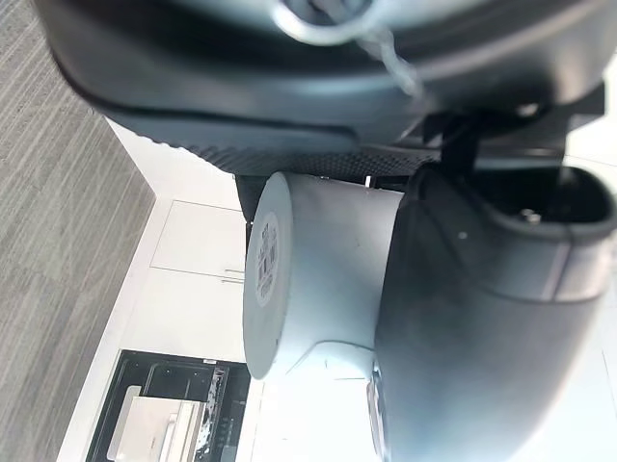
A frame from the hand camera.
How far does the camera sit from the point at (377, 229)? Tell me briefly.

Around 7.5 centimeters.

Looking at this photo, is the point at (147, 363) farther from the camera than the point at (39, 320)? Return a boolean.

True

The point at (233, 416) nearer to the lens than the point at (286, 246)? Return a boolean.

False

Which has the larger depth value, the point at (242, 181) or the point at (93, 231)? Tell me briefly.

The point at (93, 231) is the farther one.

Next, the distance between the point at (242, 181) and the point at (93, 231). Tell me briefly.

Close to 146.1 centimeters.

